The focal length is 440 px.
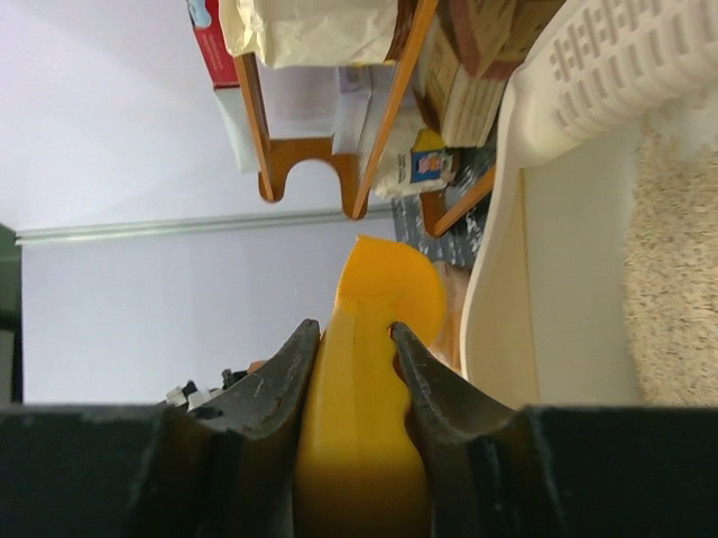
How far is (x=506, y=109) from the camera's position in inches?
11.63

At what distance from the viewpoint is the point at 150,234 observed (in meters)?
1.12

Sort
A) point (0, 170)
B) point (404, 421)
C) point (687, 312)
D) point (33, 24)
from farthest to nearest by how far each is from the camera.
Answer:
point (0, 170)
point (33, 24)
point (687, 312)
point (404, 421)

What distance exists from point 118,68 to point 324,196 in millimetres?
589

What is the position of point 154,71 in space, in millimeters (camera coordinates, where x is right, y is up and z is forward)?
(-288, 279, 599)

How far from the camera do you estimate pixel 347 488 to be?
0.236ft

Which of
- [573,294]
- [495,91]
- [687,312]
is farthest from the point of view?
[495,91]

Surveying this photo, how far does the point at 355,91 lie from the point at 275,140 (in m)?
0.26

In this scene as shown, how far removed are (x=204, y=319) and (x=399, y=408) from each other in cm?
108.9

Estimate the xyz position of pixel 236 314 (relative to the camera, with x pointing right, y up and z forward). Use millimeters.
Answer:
(-321, -102, 1107)

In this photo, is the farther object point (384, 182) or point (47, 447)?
point (384, 182)

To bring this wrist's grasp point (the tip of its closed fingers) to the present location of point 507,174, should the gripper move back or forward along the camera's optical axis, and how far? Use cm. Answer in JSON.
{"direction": "forward", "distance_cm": 15.4}

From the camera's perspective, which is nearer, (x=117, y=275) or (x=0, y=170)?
(x=0, y=170)

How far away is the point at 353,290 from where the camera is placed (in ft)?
0.57

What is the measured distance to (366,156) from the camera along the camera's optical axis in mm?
593

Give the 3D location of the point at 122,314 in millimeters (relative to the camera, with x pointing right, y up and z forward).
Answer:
(-595, -101, 1080)

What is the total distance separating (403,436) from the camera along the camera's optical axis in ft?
0.26

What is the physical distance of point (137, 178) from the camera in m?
0.89

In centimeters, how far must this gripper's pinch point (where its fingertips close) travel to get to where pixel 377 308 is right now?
1.2

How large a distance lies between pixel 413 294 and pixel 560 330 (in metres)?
0.20

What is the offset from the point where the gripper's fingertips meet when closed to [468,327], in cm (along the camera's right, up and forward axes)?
(7.4, -1.8, 15.4)

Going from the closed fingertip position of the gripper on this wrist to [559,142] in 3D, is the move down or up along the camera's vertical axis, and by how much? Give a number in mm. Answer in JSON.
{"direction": "up", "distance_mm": 102}

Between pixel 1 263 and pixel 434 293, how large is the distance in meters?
2.49

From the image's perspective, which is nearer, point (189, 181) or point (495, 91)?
point (495, 91)

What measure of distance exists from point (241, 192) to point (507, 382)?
84.3 centimetres

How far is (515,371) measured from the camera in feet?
1.05

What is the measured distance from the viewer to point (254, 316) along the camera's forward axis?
1.11 meters
